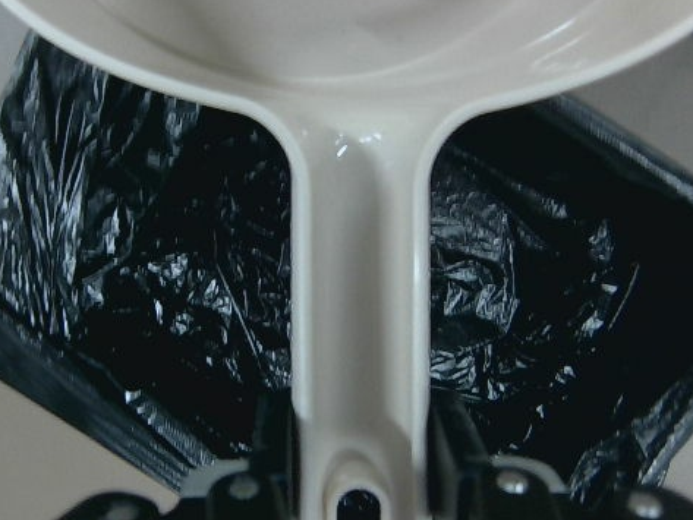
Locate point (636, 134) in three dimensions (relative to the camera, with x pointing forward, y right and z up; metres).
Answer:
(0.369, 0.152, 0.066)

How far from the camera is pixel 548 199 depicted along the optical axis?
0.31 m

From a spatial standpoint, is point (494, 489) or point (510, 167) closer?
point (494, 489)

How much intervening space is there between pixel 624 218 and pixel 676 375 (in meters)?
0.07

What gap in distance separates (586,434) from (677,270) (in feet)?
0.28

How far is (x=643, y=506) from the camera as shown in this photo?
105 millimetres

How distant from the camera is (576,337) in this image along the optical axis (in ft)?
1.04

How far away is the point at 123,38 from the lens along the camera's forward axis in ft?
0.58

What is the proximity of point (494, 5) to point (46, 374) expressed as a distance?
8.30 inches

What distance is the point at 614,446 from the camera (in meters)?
0.32

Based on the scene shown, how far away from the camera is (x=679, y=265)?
0.30 metres

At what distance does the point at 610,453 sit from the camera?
12.68 inches

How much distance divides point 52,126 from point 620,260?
24.4 centimetres

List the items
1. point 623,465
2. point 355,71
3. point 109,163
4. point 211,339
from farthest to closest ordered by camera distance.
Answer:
point 623,465 > point 211,339 > point 109,163 > point 355,71

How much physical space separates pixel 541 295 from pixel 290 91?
6.89 inches

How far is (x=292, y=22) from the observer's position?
0.661 ft

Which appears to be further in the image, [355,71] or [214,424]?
[214,424]

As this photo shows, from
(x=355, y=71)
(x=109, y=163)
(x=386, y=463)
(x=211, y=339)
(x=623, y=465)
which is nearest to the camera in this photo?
(x=386, y=463)

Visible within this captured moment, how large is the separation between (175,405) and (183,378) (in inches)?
0.46

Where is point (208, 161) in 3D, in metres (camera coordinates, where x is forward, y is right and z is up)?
(0.288, -0.058, 0.042)

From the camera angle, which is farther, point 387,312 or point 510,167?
point 510,167

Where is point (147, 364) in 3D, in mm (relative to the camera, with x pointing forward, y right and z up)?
(284, -84, -44)

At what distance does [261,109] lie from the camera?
15.5cm
